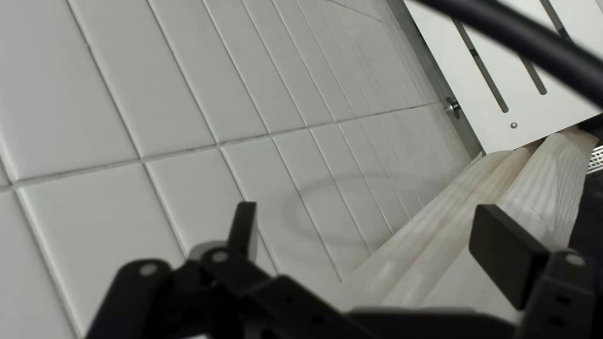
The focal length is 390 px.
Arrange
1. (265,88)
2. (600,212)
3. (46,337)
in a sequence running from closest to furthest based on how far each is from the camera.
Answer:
1. (46,337)
2. (265,88)
3. (600,212)

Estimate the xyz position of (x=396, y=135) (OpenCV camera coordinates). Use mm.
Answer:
(164, -58, 685)

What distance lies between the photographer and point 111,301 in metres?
0.09

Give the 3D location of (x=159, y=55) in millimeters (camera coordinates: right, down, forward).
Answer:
(-114, -91, 314)

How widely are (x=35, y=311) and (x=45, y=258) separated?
25mm

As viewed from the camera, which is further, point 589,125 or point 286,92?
point 589,125

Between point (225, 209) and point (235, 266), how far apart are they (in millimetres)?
192

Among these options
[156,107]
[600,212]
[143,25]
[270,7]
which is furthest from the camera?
[600,212]

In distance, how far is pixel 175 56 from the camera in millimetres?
331

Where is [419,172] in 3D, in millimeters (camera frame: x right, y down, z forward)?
(205, 6, 690)

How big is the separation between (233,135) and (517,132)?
37.20 inches

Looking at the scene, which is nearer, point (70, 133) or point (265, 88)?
point (70, 133)

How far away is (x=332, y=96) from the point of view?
0.54 metres

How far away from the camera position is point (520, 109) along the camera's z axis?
103.4 centimetres

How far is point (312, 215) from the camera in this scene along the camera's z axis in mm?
382

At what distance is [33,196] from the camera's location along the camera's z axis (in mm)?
197

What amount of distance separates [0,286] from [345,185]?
1.127 feet

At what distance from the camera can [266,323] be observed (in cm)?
8.7

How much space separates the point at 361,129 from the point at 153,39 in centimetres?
33.3

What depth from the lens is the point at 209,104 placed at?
33.6 cm

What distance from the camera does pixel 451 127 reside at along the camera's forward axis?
1.08 meters

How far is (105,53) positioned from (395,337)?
0.891ft

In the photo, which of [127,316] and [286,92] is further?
[286,92]
